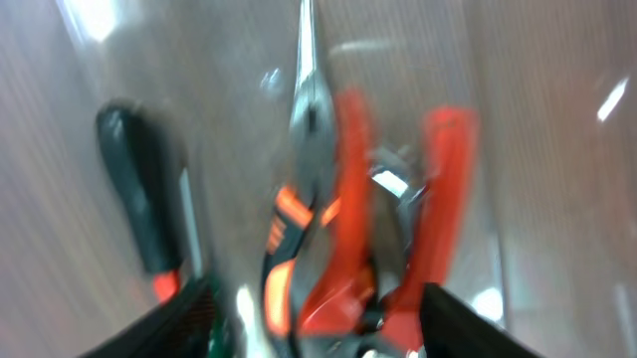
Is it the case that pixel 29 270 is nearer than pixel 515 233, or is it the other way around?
pixel 515 233

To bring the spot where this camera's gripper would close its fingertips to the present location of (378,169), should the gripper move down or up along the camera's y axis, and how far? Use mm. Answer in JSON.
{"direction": "up", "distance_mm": 39}

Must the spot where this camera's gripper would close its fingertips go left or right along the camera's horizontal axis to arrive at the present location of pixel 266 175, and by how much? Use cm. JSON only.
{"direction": "left", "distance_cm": 2.2}

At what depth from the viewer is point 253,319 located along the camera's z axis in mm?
168

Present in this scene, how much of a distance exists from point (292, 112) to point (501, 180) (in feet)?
0.307

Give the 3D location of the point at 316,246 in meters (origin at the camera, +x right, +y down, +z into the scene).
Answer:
(0.000, 0.032, 0.153)

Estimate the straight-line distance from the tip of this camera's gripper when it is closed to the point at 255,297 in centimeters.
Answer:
8.1

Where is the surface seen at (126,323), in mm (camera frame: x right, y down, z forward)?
(-104, 81, 177)

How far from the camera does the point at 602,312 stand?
15.0 centimetres

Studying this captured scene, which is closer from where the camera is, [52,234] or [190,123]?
[190,123]

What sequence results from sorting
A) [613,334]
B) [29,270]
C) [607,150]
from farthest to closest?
1. [29,270]
2. [613,334]
3. [607,150]

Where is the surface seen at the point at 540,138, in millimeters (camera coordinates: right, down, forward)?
(92, -16, 131)

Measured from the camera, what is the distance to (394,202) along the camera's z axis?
0.143 meters

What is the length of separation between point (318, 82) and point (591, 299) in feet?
0.525

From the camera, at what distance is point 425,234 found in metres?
0.143

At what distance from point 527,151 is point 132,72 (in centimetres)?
17.0

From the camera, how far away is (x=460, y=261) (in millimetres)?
149

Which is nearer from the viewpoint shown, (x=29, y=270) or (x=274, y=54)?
(x=274, y=54)

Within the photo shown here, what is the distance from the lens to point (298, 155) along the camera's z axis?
0.140 metres

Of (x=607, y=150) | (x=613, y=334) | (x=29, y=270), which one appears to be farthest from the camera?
(x=29, y=270)

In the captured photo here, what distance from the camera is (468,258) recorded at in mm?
148

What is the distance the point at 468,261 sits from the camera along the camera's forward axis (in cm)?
14.9

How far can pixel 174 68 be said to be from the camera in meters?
0.137

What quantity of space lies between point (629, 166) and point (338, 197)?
12.0cm

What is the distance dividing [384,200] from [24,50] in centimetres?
17.1

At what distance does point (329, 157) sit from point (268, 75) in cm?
4.3

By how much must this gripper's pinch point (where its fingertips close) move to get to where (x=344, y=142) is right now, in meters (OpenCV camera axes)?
(0.012, -0.049, 0.038)
